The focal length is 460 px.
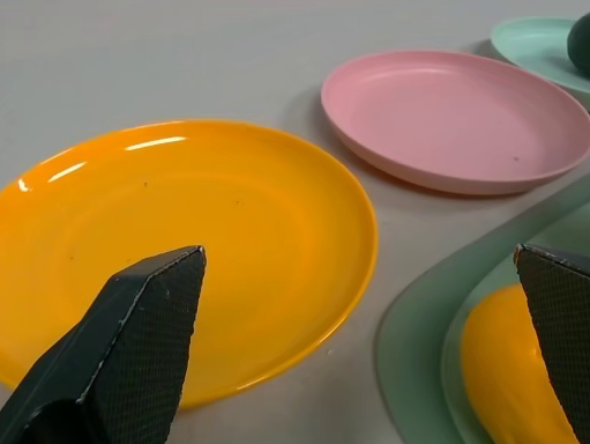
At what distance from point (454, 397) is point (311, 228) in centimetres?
11.0

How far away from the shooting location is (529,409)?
132 mm

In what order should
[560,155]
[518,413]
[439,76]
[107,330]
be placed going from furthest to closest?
[439,76] > [560,155] > [518,413] > [107,330]

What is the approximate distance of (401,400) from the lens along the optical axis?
0.174m

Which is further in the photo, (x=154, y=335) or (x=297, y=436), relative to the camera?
(x=297, y=436)

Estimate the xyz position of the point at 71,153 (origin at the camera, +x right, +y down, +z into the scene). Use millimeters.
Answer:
(-129, -40, 269)

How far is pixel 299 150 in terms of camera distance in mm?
283

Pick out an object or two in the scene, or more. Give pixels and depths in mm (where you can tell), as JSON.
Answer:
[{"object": "yellow plate", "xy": [169, 243]}, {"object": "light green plate", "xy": [539, 46], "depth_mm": 447}]

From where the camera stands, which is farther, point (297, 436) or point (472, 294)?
point (472, 294)

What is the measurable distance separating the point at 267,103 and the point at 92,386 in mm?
311

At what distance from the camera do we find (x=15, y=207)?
0.241 metres

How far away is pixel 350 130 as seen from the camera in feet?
1.019

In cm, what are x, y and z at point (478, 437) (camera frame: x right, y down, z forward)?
(6.5, 7.6, 15.6)

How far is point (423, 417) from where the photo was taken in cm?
16.8

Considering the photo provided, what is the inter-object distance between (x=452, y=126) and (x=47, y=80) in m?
0.323

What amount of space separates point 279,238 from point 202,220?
0.045 metres

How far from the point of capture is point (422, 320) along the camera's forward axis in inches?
7.85

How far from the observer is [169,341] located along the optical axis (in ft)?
0.266
